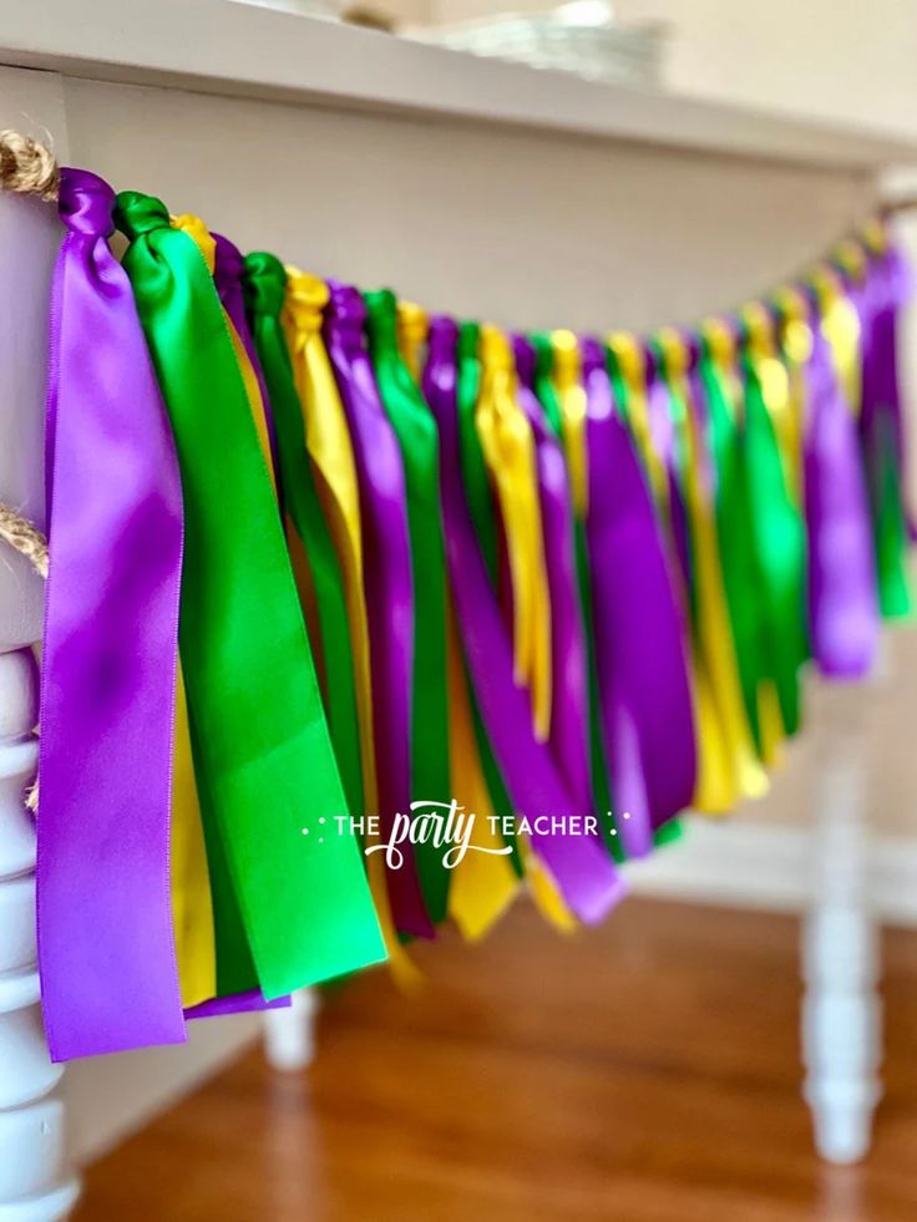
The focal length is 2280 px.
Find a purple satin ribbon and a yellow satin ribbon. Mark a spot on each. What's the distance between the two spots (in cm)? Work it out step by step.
Purple satin ribbon: pixel (106, 662), depth ≈ 75.0 cm
Yellow satin ribbon: pixel (346, 546), depth ≈ 84.7 cm
Offset across the image ≈ 8.5 cm
Depth offset = 84.7 − 75.0 = 9.7 cm
Total distance = √(offset across the image² + depth offset²) = √(8.5² + 9.7²) = 12.9 cm
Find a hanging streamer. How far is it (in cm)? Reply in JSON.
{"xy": [249, 635], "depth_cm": 78.0}
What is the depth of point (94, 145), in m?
0.773
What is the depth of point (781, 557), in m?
1.156
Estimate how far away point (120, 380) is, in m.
0.743
